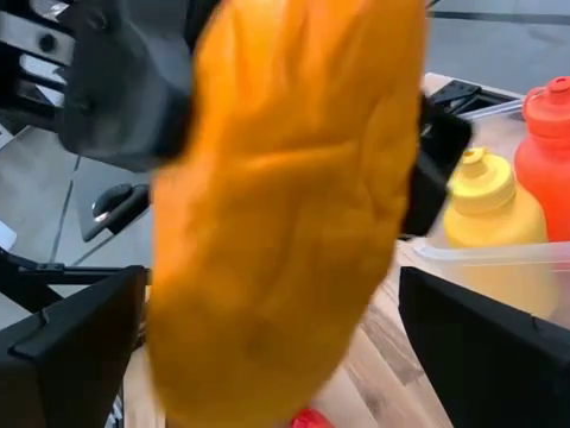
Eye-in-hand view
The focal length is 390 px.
Q: In the hand cam, gripper up or down to aim squarely at the orange oblong fruit?
A: Up.
Q: What's the camera's distance to the orange oblong fruit? Measure in cm. Roughly is fine.
A: 7 centimetres.
